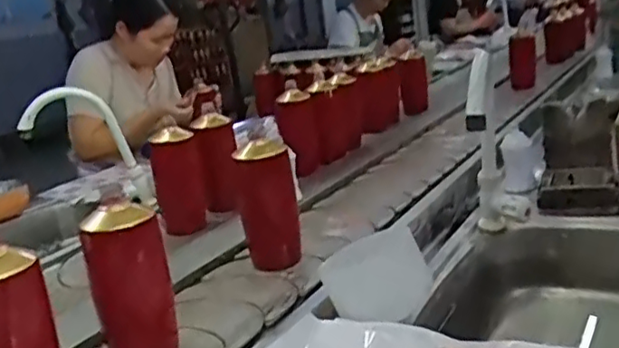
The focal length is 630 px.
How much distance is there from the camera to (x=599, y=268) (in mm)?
995

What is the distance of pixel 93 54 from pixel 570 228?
136.3 centimetres

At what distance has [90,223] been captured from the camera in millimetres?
660

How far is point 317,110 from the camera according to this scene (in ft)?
4.926

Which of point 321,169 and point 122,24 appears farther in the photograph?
point 122,24

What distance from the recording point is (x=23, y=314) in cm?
58.2

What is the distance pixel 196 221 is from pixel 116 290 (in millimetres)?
467

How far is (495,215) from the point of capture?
1038 millimetres

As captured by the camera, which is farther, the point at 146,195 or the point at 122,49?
the point at 122,49

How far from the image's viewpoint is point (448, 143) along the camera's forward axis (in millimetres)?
1536

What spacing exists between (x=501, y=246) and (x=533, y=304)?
0.110 metres

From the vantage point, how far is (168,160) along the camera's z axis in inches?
43.82

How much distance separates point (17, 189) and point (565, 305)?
1.153 meters

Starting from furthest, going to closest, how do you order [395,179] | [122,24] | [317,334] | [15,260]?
[122,24] → [395,179] → [317,334] → [15,260]

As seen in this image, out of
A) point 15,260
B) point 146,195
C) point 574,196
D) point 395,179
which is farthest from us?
point 146,195

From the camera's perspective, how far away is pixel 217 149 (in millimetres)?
1172

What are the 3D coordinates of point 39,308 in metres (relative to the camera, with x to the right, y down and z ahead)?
(-0.254, 0.126, 0.592)

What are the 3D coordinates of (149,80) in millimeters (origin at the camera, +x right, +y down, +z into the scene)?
(-512, -301, 2019)

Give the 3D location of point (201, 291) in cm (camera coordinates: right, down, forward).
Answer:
(-14.8, 16.0, 85.9)

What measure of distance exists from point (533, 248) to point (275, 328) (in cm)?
49.4

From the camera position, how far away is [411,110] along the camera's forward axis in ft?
7.037

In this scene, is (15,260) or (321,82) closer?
(15,260)

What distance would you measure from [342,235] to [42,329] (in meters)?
0.547
